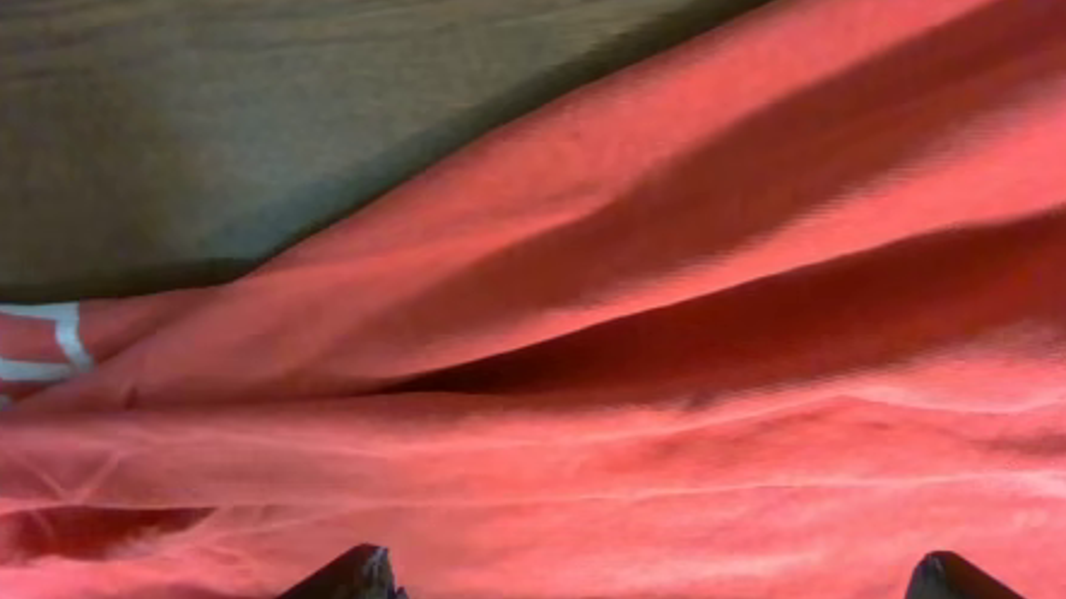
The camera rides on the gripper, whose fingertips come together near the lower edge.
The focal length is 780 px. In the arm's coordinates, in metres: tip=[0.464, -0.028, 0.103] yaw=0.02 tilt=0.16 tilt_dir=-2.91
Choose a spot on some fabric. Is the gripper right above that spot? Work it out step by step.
Fabric: pixel (937, 273)
Going straight down, the gripper lands at: (718, 266)
Gap right in the image ≈ 0.050 m
Gap up in the image ≈ 0.000 m
Image right, in the arm's axes = (cos(yaw), sin(yaw)) = (cos(0.02), sin(0.02)) = (1.000, 0.020)
Image up, in the arm's axes = (-sin(yaw), cos(yaw)) = (-0.020, 1.000)
Move = gap right * image right + gap up * image up = 0.050 * (1.000, 0.020) + 0.000 * (-0.020, 1.000) = (0.050, 0.001) m
Target = tip + move = (0.464, -0.028) + (0.050, 0.001) = (0.514, -0.027) m
Length of the move = sqrt(0.050^2 + 0.001^2) = 0.050 m
Lined up (within 0.02 m)? 0.050 >= 0.02, so no
